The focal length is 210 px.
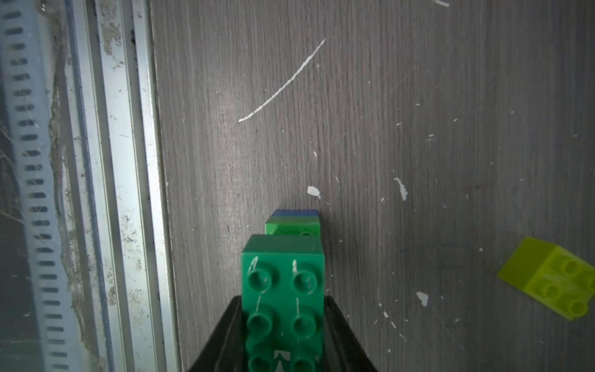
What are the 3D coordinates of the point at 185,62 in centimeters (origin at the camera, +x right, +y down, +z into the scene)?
(-7.6, -8.8, 15.6)

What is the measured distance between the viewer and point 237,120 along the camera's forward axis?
15.4 cm

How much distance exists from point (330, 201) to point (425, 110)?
0.084 meters

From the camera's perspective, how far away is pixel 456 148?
13.8 cm

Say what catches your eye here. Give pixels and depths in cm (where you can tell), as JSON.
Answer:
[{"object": "green brick", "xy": [290, 227]}, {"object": "aluminium rail", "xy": [123, 161], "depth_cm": 16.8}]

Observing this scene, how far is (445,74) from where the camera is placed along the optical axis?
0.443 feet

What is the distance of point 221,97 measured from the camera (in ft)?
0.507

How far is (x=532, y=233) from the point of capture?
0.136 metres

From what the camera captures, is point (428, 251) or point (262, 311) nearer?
point (262, 311)

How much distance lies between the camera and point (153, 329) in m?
0.177

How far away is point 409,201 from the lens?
143 mm

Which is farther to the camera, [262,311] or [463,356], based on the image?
[463,356]

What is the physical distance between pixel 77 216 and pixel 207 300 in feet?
0.418

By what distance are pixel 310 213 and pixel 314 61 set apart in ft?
0.321

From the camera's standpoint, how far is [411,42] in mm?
136

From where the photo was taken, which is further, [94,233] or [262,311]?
[94,233]

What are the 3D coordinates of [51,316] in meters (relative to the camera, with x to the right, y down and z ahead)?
(-0.210, 0.107, 0.185)

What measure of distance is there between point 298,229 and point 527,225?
6.00 inches
